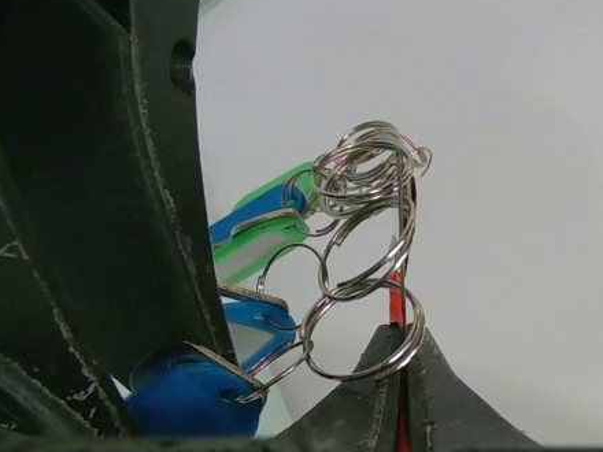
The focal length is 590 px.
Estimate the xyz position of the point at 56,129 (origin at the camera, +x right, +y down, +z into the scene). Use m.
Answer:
(-0.038, -0.015, 0.102)

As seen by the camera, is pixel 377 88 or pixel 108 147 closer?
pixel 108 147

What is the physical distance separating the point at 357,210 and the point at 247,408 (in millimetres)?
69

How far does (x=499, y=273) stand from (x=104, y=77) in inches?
22.40

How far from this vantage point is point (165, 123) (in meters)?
0.105

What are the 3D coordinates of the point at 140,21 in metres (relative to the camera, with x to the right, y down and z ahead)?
(-0.023, -0.030, 0.094)

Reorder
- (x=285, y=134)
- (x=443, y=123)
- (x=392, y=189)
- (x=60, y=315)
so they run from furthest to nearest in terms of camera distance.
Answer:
(x=285, y=134)
(x=443, y=123)
(x=392, y=189)
(x=60, y=315)

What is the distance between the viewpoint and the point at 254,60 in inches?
31.62

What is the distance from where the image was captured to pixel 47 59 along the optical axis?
97mm

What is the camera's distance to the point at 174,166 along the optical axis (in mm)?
108

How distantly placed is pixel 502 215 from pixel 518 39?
0.636 feet

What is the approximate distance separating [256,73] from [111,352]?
2.339ft

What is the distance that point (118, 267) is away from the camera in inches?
4.50

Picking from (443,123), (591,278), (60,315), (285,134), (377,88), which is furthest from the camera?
(285,134)

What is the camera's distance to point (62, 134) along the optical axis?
0.335ft

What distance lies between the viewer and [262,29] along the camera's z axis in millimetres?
801

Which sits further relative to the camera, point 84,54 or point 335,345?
point 335,345

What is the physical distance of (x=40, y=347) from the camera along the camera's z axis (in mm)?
91

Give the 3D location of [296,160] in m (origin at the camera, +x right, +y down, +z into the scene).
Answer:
(-0.002, -0.080, 0.754)

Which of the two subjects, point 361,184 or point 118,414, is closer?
point 118,414

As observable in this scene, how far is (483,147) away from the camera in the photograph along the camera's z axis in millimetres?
632

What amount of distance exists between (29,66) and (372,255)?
1.448ft

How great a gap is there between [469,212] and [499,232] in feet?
0.133
